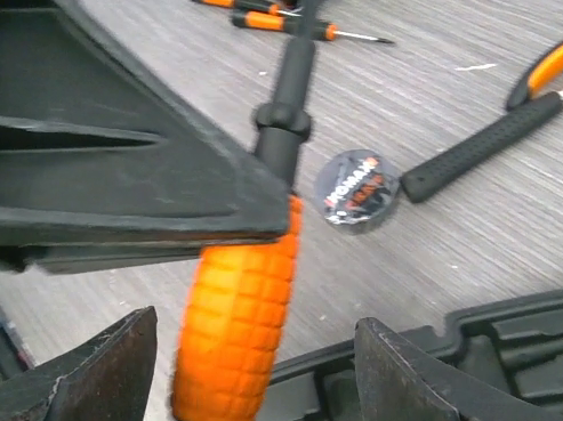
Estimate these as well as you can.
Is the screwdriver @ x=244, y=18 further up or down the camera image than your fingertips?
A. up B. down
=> A
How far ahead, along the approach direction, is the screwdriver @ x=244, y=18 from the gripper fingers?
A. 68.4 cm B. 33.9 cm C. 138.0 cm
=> B
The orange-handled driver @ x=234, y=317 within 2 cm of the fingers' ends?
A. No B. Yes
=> A
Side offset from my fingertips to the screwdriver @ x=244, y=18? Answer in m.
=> left 0.013 m
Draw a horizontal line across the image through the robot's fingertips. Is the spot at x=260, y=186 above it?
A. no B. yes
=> B
